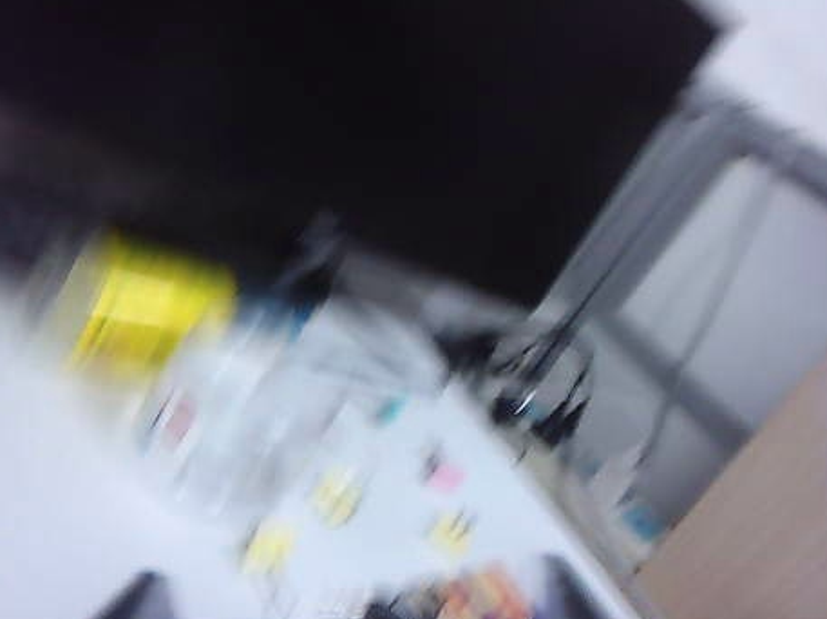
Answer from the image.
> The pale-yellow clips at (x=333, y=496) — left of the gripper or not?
yes
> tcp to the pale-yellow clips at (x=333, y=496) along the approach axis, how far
31.8cm
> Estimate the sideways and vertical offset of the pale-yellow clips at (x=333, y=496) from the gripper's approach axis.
left 5.8cm and down 30.7cm
